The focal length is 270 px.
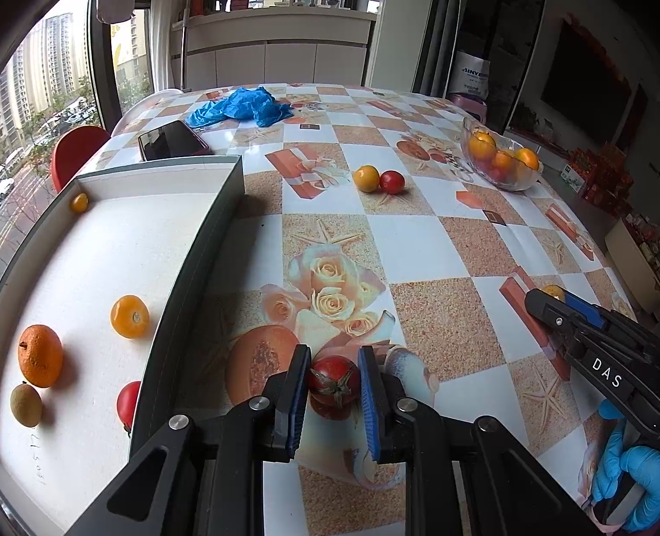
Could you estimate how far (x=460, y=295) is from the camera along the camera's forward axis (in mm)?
159

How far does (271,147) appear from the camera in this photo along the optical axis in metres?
0.263

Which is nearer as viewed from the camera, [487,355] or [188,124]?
[487,355]

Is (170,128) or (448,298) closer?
(448,298)

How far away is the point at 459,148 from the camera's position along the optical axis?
337 millimetres

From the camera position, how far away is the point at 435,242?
189mm

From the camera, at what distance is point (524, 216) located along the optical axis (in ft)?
0.795

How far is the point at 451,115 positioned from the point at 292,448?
62.2 centimetres

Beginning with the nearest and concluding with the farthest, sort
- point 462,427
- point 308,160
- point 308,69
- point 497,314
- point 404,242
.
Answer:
1. point 462,427
2. point 497,314
3. point 404,242
4. point 308,160
5. point 308,69

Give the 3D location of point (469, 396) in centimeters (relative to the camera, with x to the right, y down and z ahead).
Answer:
(7.5, 6.8, 11.6)

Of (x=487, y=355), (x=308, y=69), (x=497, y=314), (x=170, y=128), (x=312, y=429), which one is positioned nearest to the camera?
(x=312, y=429)

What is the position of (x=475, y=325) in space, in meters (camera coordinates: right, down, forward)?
(0.091, 0.034, 0.145)

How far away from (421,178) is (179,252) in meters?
0.231

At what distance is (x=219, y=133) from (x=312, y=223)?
8.68 inches

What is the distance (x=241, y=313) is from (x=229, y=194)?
3.26 inches

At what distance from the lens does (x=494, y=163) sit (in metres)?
0.249

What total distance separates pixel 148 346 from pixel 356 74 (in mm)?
1678

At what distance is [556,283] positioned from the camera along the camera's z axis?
18.0 cm

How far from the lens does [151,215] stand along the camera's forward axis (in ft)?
0.591

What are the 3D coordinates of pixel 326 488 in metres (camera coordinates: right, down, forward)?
(-0.002, 0.094, 0.085)

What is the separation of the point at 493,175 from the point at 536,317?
0.188m

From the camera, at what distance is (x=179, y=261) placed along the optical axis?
0.153 metres

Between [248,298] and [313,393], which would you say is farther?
[248,298]
